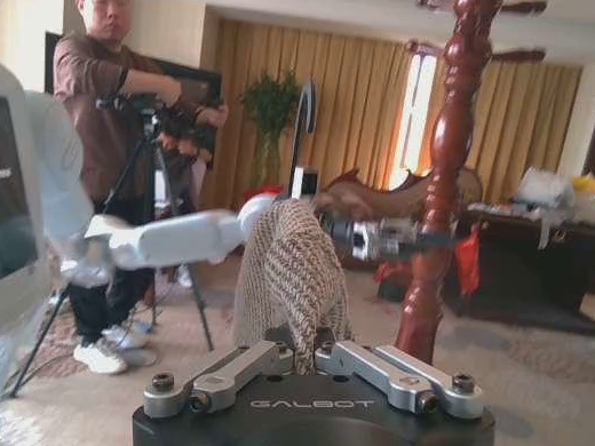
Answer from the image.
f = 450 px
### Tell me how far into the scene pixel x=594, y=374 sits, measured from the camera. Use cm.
277 centimetres

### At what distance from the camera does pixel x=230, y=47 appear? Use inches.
192 inches

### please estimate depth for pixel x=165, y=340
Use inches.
93 inches

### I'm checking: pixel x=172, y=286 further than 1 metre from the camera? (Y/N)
Y

